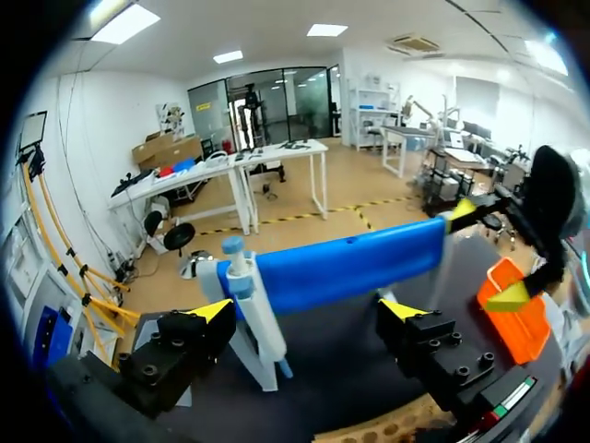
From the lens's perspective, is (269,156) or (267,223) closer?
(269,156)

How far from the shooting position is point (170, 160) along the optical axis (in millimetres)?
2245

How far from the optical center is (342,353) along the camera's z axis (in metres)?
0.324

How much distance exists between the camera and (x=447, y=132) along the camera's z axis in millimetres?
1475

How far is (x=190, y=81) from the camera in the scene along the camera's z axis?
350.6 cm

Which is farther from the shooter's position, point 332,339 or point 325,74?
point 325,74

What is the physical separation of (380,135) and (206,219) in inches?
151.24

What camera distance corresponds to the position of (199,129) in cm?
441.8

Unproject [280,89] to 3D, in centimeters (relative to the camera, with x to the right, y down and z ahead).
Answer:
(-64.7, -385.9, 432.4)

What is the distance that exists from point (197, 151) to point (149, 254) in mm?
1910

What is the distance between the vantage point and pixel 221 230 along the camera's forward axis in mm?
2059

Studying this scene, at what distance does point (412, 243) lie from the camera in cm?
19.3

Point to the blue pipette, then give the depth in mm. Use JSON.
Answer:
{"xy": [255, 300], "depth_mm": 147}

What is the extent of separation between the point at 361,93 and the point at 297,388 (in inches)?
195.33

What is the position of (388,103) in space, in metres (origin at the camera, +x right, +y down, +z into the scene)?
(2.051, -3.096, 3.712)

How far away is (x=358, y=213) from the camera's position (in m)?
2.072

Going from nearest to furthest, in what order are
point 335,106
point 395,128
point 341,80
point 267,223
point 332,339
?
1. point 332,339
2. point 267,223
3. point 395,128
4. point 341,80
5. point 335,106

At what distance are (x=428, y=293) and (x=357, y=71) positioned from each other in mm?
4841
